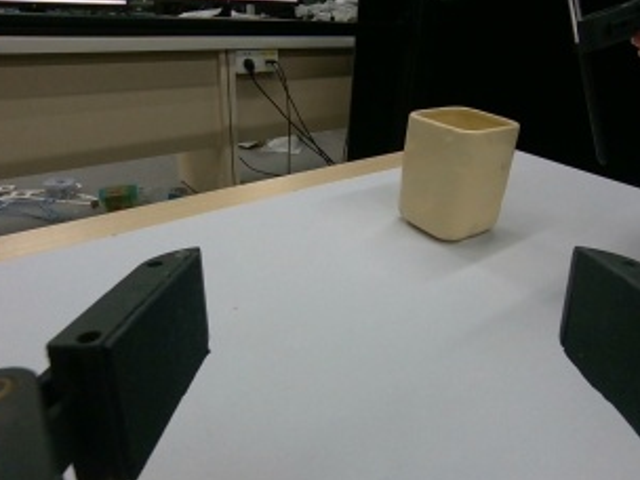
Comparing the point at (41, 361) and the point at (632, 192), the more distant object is the point at (632, 192).
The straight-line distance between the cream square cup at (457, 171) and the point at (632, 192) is 16 in.
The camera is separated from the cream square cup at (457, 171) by 16 in.
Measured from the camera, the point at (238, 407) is 10 in away.
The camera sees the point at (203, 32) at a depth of 43 in.
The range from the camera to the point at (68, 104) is 57 in.
